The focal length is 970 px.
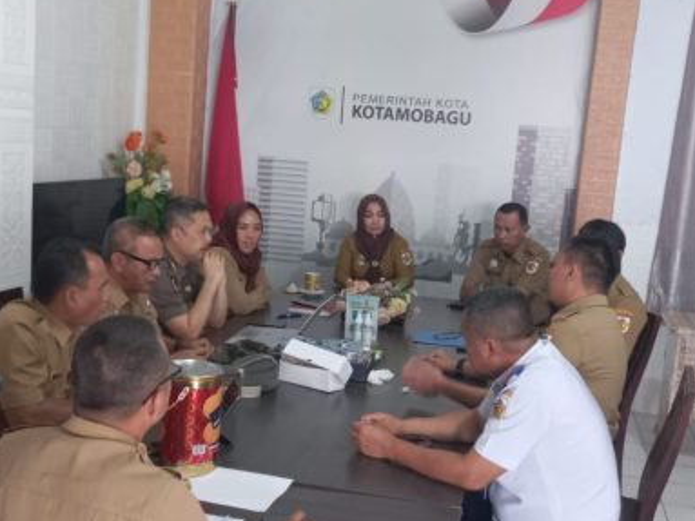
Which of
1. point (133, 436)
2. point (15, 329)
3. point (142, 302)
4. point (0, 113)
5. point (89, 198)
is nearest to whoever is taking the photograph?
point (133, 436)

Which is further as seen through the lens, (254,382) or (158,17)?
(158,17)

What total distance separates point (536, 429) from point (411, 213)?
3.55m

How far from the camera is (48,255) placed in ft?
8.07

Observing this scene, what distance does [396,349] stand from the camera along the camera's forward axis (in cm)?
342

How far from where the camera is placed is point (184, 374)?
1.98 meters

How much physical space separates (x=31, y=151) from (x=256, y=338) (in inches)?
58.7

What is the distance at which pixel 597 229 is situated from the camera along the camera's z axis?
4.40 metres

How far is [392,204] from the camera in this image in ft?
18.4

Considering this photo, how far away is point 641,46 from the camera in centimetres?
513

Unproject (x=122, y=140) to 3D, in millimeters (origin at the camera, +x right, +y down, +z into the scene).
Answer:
(-1244, -661, 5355)

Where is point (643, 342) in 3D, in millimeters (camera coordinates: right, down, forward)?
(1093, 303, 3606)

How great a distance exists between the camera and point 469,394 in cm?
268

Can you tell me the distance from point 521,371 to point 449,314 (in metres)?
2.05

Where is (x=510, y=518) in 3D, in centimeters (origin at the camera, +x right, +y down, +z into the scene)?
(38, 60, 226)

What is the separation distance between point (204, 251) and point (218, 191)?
199cm

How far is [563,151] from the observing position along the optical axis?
17.9 ft

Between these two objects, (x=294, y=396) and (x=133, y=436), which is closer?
(x=133, y=436)

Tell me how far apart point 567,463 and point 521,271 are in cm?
274

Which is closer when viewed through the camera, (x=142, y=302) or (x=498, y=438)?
(x=498, y=438)

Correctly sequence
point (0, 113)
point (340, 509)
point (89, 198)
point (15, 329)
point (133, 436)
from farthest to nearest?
point (89, 198), point (0, 113), point (15, 329), point (340, 509), point (133, 436)

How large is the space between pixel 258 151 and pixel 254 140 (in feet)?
0.22

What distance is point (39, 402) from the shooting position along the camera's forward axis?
232 centimetres
